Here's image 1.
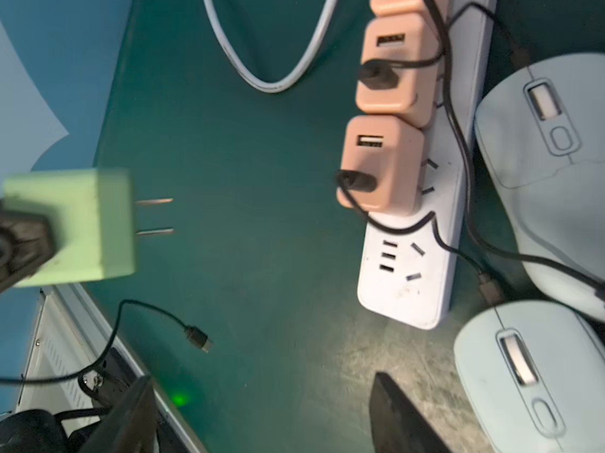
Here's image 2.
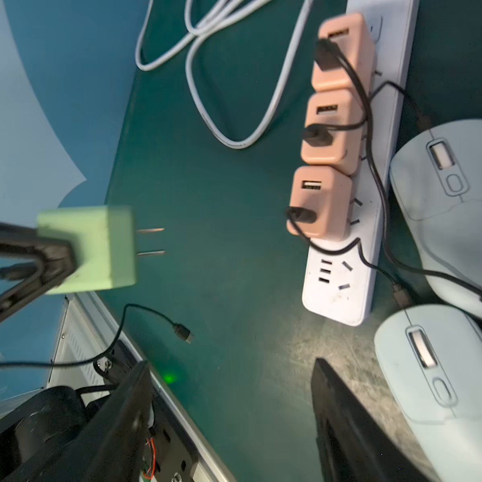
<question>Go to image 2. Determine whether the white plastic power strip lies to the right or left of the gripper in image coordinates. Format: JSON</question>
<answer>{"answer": "right"}</answer>
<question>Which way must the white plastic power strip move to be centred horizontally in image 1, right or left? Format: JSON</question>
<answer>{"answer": "left"}</answer>
